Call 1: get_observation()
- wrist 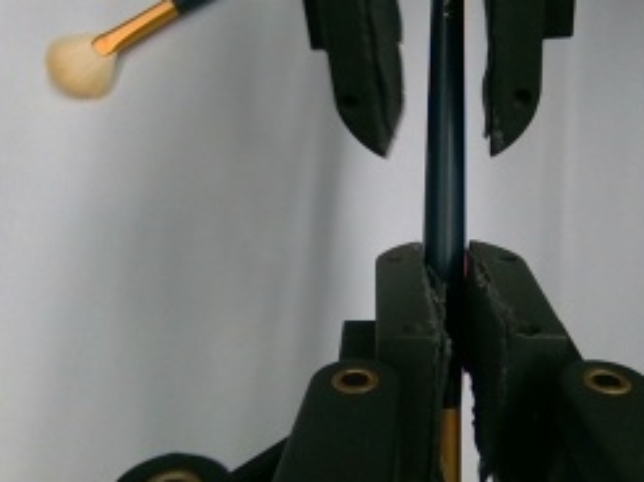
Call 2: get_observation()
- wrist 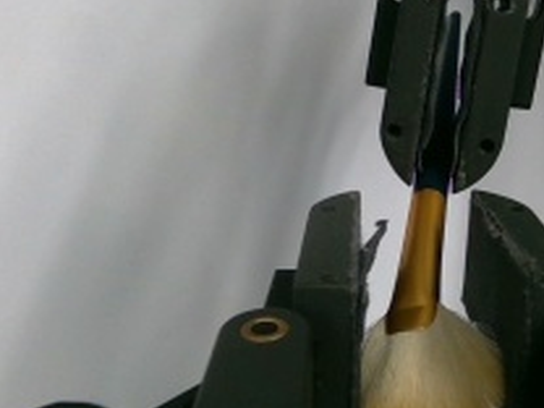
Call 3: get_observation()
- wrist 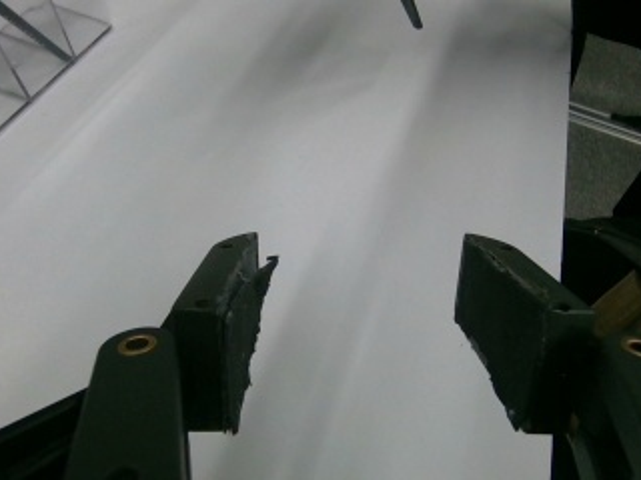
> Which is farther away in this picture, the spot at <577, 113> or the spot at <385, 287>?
the spot at <577, 113>
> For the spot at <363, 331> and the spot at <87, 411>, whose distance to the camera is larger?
the spot at <363, 331>
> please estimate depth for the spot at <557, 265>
~9.0 inches
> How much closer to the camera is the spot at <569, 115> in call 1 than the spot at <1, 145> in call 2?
1.4 inches
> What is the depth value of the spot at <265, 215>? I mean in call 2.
~9.0 inches
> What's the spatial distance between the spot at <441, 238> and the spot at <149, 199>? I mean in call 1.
~6.0 inches
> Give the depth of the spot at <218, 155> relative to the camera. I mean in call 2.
~9.5 inches
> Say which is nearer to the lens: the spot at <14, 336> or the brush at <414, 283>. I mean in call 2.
the brush at <414, 283>
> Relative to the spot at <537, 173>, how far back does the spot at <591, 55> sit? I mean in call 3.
~48.6 inches
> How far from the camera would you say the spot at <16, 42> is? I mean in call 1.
~9.8 inches
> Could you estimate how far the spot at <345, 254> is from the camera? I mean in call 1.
~8.1 inches
